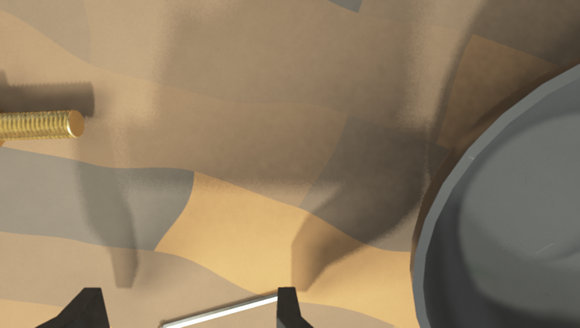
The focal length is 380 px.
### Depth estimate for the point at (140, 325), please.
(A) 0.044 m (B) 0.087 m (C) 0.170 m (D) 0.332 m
C

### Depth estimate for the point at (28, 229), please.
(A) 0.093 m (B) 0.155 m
B

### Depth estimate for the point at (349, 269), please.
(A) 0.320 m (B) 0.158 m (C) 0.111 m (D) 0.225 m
B

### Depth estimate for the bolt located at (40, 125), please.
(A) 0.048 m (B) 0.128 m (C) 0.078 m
B

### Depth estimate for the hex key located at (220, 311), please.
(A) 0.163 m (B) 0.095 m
A

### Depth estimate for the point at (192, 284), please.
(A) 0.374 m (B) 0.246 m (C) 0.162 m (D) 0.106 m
C

